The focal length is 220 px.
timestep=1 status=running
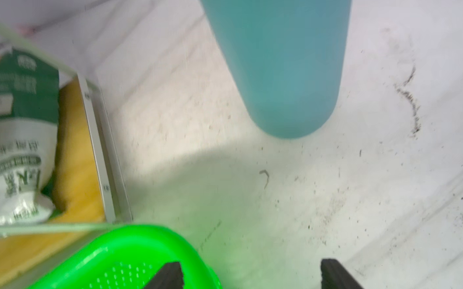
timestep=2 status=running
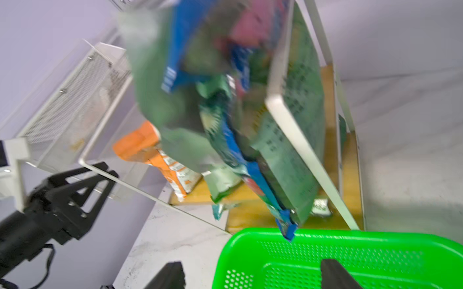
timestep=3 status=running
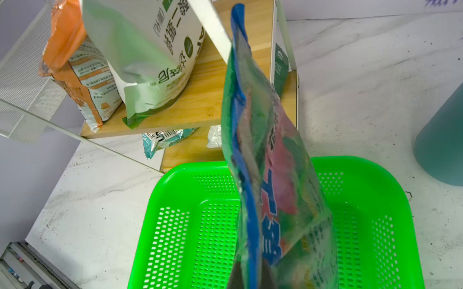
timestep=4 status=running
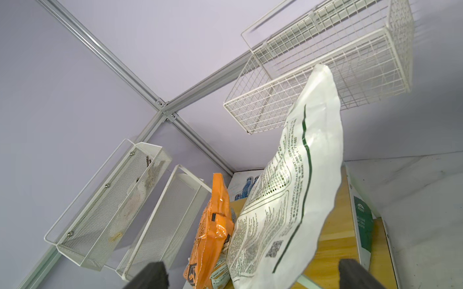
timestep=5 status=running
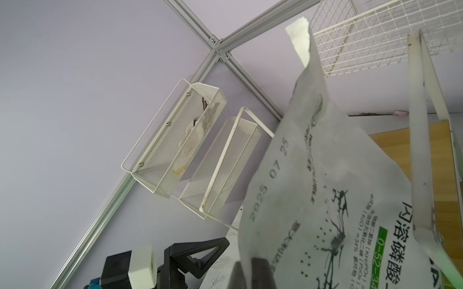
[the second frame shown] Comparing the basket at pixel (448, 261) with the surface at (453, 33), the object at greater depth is the surface at (453, 33).
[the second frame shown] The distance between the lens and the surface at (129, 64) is 119mm.
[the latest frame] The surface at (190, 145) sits 654mm from the camera.
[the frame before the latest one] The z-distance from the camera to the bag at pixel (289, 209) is 171mm.
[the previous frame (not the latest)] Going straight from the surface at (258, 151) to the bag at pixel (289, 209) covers 625mm.
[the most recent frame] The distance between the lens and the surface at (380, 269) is 135mm.
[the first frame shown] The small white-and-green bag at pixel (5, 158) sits 252mm from the camera.
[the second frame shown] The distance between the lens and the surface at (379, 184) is 393mm.
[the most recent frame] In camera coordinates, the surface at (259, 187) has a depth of 92mm.
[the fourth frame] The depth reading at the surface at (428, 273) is 357mm.
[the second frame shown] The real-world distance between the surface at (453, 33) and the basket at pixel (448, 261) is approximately 364mm.
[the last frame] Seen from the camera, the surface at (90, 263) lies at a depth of 672mm.
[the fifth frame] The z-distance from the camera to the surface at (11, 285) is 601mm.
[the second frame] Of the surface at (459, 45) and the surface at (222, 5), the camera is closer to the surface at (222, 5).
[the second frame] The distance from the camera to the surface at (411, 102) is 428mm.
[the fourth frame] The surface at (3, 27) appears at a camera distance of 629mm.
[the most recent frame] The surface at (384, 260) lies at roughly 138mm from the camera.
